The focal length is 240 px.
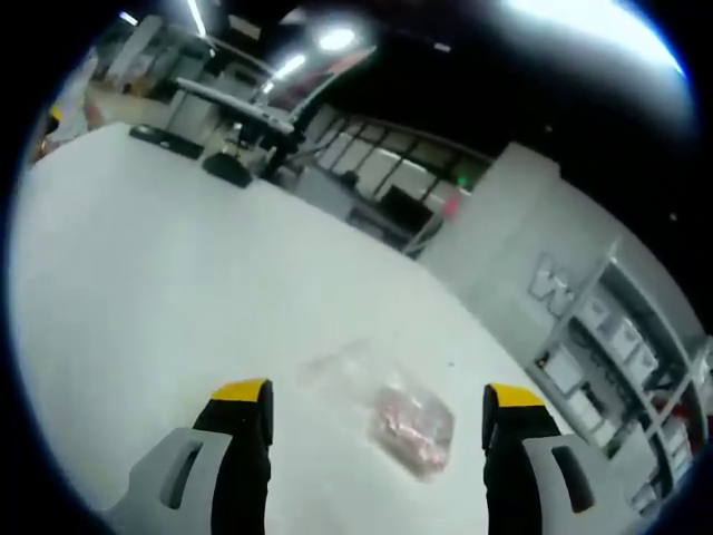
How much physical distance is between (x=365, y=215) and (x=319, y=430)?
6.946ft

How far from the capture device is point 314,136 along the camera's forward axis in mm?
4579

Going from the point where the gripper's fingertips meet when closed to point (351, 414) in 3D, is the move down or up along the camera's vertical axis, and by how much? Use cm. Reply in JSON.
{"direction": "down", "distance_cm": 4.0}

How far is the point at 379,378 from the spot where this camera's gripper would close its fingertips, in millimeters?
81

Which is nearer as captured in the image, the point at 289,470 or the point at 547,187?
the point at 289,470

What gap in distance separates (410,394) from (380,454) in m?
0.081

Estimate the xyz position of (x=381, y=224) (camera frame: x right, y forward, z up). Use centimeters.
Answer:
(9.9, 229.5, 52.0)

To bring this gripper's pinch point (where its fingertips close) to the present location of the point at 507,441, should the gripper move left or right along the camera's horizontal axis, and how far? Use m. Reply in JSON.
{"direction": "right", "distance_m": 0.044}

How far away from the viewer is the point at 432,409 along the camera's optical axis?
0.594 ft

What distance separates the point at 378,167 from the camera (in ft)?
13.179

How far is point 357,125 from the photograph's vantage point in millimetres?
4348

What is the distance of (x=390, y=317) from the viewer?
13.22 inches

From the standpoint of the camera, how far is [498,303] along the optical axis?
2.278 meters

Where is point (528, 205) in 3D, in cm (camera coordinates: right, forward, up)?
(176.3, 214.6, 80.6)

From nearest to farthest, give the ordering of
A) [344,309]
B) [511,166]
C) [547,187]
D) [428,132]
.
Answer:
[344,309], [547,187], [511,166], [428,132]

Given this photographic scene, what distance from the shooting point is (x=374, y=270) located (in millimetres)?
474

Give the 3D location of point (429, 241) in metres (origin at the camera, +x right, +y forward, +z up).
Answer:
(0.686, 2.727, 0.427)

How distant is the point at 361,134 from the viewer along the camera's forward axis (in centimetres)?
428.0

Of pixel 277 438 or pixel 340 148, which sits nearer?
pixel 277 438

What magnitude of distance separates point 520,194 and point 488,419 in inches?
113.00

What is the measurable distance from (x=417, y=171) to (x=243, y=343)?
4042 mm

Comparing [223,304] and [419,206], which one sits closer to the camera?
[223,304]

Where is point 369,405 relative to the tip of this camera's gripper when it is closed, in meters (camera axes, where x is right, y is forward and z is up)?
(-0.013, 0.036, -0.043)

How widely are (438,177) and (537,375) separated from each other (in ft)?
10.166

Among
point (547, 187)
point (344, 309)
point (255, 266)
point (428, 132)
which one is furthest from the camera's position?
point (428, 132)

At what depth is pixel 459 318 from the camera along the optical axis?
0.651 meters

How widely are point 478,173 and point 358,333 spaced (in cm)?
362.3
